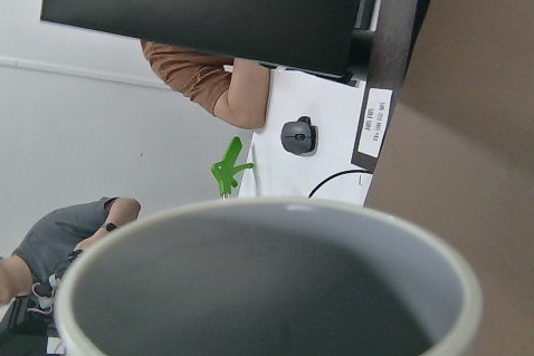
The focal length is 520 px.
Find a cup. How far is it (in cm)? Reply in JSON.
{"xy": [239, 308], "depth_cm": 14.7}
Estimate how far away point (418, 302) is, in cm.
12.4
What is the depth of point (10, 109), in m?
2.308
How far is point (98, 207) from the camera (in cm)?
177.7
